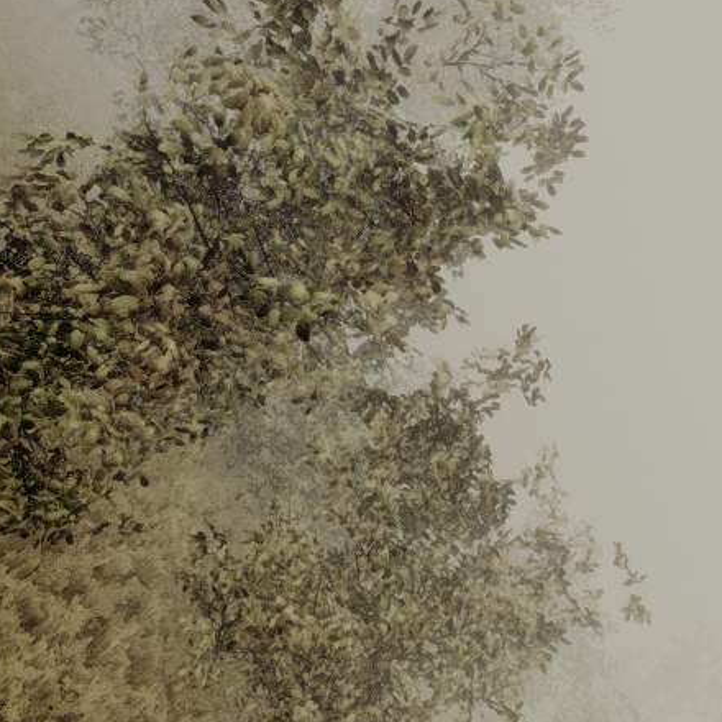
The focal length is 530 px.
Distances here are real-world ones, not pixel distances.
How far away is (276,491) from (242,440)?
4.66 ft

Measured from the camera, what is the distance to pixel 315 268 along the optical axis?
5368 millimetres

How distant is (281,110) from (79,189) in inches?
99.2

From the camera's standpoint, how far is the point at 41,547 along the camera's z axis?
672 cm

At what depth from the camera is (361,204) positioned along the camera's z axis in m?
4.15

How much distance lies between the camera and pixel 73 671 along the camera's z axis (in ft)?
19.3

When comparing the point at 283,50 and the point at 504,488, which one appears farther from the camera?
the point at 504,488

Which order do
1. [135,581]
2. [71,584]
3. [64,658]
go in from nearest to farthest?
[64,658] < [71,584] < [135,581]

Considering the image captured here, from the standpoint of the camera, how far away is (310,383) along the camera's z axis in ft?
20.1

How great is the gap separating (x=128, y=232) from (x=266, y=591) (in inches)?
168

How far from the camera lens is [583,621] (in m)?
6.20

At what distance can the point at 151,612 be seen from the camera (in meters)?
7.30

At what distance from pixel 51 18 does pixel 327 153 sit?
33663mm

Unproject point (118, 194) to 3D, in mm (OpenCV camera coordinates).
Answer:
(-2087, -1446, 4610)

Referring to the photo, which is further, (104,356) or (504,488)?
(504,488)

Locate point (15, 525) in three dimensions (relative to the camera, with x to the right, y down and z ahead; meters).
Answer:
(-3.78, 1.80, 5.92)

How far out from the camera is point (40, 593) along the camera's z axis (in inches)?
237

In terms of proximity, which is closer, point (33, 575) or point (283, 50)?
point (283, 50)

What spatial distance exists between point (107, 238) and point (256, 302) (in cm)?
148

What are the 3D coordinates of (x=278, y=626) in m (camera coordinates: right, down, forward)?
(-0.80, 2.57, 5.15)

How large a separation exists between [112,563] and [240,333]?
4076 mm

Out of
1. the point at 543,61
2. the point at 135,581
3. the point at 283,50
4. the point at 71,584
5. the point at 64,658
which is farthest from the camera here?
the point at 135,581

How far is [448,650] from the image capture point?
6269mm
